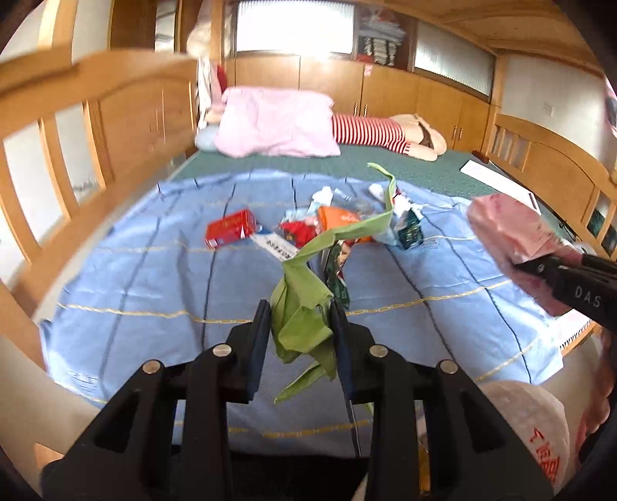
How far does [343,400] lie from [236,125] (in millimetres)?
916

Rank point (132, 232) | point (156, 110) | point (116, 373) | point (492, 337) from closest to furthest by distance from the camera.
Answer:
point (116, 373) < point (492, 337) < point (132, 232) < point (156, 110)

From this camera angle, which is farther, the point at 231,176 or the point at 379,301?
the point at 231,176

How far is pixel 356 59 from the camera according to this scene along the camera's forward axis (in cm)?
109.3

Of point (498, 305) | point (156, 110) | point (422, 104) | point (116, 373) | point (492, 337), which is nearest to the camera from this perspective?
point (116, 373)

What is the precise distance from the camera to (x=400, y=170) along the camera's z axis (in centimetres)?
81.7

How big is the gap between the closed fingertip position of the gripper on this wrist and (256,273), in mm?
253

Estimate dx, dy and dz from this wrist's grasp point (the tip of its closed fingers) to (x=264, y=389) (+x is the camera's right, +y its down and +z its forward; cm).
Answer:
(-3.9, 12.5, 10.2)

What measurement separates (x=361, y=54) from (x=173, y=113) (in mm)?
1207

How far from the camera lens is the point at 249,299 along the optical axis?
1.091 feet

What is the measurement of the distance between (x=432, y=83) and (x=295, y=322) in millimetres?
1726

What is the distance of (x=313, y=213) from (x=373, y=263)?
0.482 feet

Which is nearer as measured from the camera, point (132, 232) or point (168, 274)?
point (168, 274)

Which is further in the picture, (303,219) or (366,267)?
(303,219)

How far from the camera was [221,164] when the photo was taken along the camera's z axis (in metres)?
0.782

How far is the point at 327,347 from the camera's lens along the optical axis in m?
0.103

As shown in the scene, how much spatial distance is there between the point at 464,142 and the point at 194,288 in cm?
190.6

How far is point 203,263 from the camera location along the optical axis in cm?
38.4

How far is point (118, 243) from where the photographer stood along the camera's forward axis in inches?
16.30

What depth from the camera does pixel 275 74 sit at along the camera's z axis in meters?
1.118

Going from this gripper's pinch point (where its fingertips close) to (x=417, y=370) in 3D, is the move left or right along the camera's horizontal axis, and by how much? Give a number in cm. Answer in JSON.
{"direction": "right", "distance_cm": 4.2}

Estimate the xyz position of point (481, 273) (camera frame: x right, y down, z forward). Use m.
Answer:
(0.380, 0.052, 0.383)

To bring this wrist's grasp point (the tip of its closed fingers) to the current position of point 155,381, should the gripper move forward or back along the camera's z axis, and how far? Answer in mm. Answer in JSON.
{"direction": "back", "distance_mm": 75}

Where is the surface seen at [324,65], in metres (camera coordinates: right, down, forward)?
(0.153, -1.073, 1.084)

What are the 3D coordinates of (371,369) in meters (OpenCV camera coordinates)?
(0.024, 0.041, 0.069)

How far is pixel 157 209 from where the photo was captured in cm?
52.3

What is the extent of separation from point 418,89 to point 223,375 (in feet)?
5.582
